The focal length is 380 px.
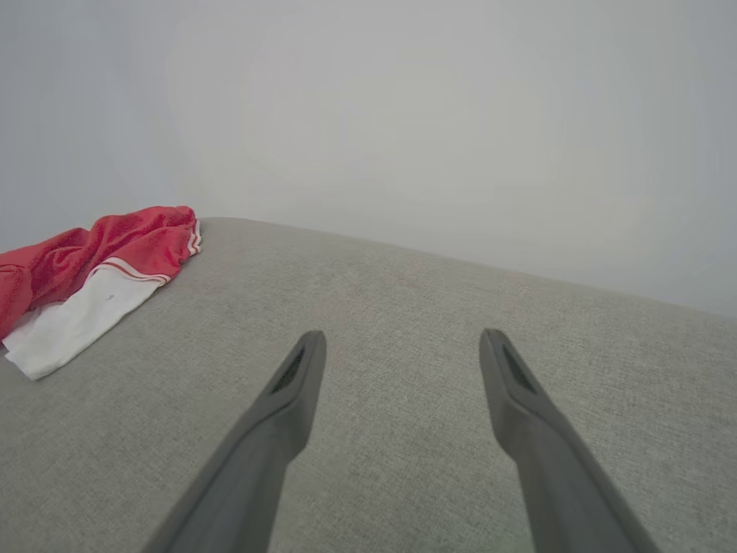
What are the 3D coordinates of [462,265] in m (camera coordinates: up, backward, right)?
(0.010, -0.347, 0.087)

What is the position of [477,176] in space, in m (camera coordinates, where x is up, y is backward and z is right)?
(0.121, -0.452, 0.131)

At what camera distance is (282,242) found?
0.436m

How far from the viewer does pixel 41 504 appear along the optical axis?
0.213 metres

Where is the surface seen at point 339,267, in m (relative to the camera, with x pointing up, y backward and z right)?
(0.008, -0.370, -0.027)

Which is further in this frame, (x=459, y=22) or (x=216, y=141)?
(x=216, y=141)

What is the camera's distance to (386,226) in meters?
0.566

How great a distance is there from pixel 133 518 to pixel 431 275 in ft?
0.837

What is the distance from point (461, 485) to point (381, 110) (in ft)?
1.412

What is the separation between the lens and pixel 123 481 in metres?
0.213

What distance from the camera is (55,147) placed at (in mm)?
769

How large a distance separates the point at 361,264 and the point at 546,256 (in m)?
0.238

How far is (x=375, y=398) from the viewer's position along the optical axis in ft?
0.743

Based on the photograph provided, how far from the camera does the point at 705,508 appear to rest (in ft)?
0.493

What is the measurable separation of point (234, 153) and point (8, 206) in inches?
17.72

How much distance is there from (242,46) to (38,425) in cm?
51.9

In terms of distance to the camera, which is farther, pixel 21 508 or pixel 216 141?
pixel 216 141

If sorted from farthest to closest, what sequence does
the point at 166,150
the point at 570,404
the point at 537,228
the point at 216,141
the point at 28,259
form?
the point at 166,150
the point at 216,141
the point at 537,228
the point at 28,259
the point at 570,404

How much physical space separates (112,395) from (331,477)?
0.175 m

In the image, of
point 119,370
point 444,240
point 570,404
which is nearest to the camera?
point 570,404

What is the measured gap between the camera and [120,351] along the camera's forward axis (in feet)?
1.015

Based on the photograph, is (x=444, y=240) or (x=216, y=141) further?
(x=216, y=141)

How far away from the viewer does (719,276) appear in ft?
1.179
